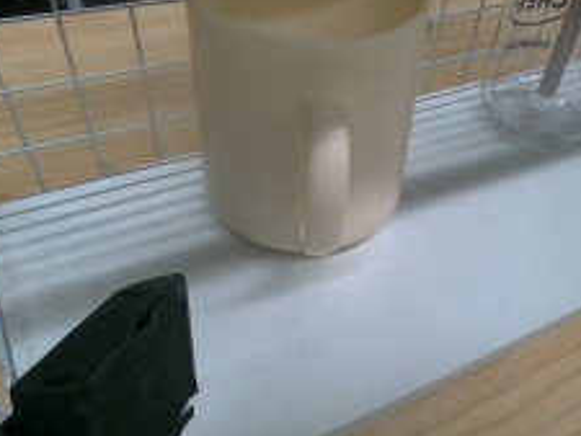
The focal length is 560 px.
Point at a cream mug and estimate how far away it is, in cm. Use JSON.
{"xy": [321, 11], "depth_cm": 20.6}
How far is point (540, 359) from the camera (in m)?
0.224
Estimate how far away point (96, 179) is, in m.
0.243
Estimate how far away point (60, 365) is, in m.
0.068
